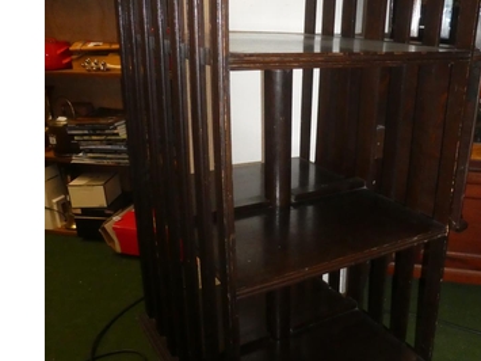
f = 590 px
Euclidean distance the dark wooden bookcase at (305, 213) to the red object on shelf at (122, 232) (cm) ... 81.5
Distance (the vertical wooden slat at (225, 171), the spot at (72, 49)) (cm) ... 119.9
depth excess of the red object on shelf at (122, 232) over the vertical wooden slat at (225, 171) (cm) ... 88.4
distance camera to the dark wooden bookcase at (305, 213) (cm) ... 109.3
